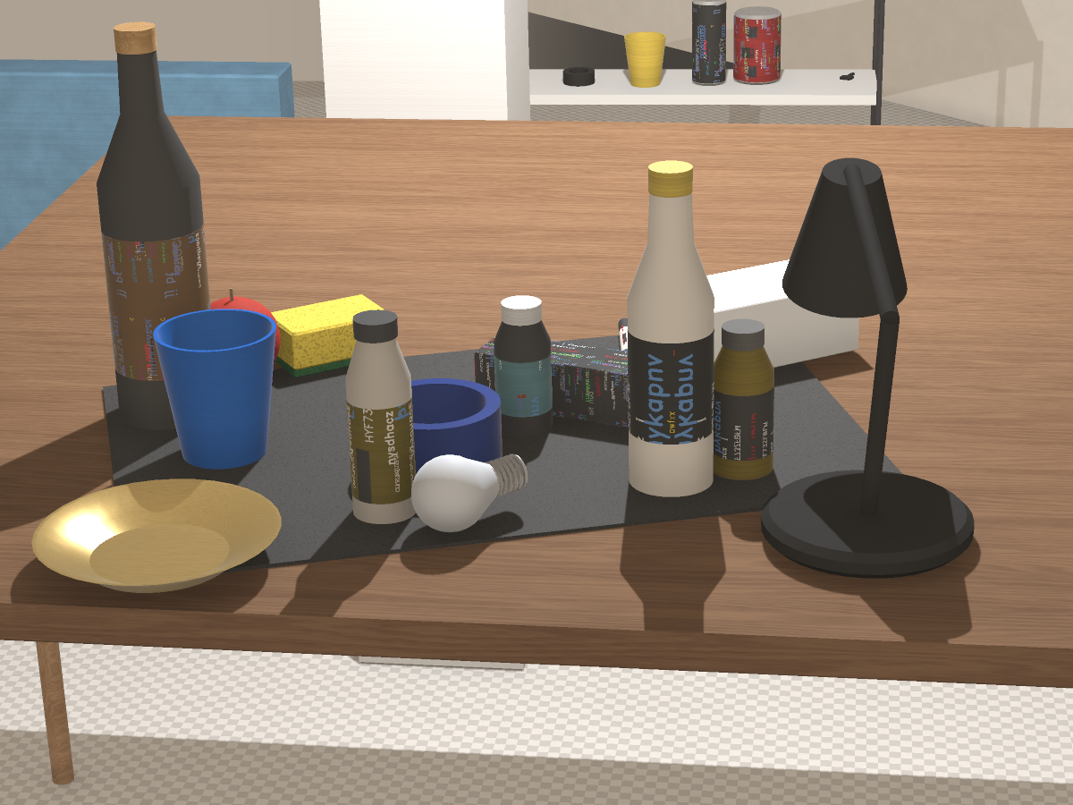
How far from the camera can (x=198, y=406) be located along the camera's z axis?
5.414 feet

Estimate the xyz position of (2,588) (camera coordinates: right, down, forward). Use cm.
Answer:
(-35.1, 12.2, 151.2)

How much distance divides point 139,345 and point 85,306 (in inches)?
12.28

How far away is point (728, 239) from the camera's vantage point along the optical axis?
7.033 feet

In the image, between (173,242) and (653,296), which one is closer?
(653,296)

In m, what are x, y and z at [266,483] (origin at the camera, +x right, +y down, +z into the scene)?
(-0.194, 0.058, 1.650)

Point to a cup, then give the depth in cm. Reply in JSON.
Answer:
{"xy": [219, 384], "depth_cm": 164.0}

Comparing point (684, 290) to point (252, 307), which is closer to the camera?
point (684, 290)

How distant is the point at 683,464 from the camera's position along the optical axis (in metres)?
1.603

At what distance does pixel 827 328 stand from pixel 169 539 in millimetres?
581

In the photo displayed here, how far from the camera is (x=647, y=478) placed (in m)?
1.613

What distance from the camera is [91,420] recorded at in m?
1.773

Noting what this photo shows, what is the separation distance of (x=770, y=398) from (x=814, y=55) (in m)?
4.629

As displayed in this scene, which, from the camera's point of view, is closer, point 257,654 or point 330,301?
point 330,301

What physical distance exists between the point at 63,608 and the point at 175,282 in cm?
31.5

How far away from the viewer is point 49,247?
85.40 inches

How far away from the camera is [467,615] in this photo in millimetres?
1460

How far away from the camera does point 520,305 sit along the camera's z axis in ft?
5.561
